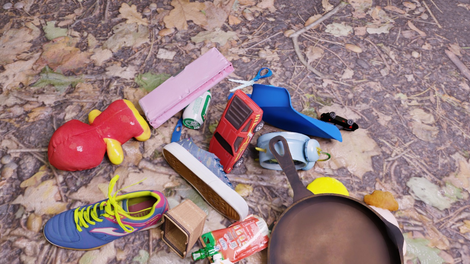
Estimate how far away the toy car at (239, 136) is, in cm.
70.5
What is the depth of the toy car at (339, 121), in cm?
80.7
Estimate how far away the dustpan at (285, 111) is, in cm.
76.0
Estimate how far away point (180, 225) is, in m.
0.61
